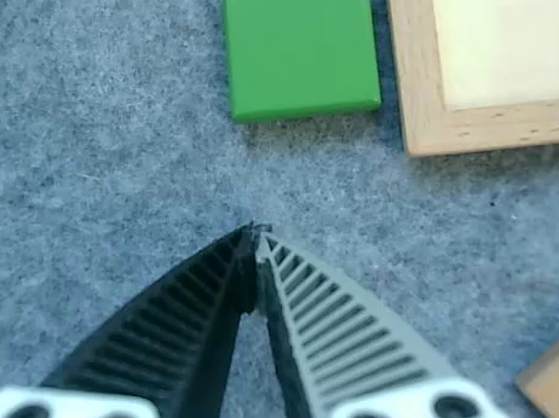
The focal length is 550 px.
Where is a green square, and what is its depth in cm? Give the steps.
Pixel: (298, 27)
Opposite edges: (227, 50), (373, 34)
Size in pixels = √((373 - 227)² + (50 - 34)²) = 147 px
Actual size ≈ 3.3 cm
Depth = focal length · actual size / size in pixels = 550 · 3.3 / 147 = 12.3 cm
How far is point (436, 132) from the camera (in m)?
0.119
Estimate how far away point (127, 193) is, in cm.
13.6
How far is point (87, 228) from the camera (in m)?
0.136
